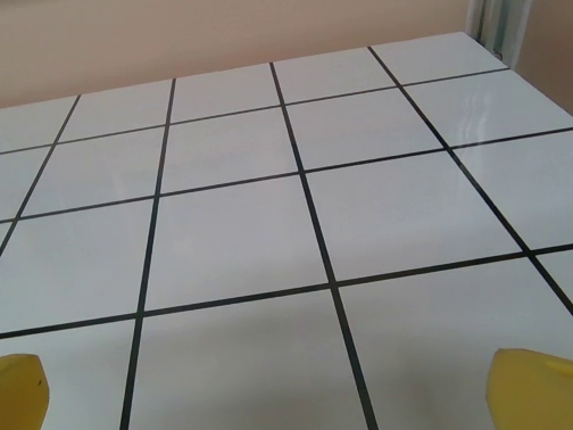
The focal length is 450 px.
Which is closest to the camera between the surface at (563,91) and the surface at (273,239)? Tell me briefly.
The surface at (273,239), it seems.
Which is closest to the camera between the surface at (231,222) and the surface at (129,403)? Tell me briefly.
The surface at (129,403), it seems.
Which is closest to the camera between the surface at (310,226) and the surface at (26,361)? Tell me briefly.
The surface at (26,361), it seems.
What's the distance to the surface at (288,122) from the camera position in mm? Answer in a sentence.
It's roughly 359 mm from the lens.
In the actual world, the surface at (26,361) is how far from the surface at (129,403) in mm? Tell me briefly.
Roughly 119 mm.
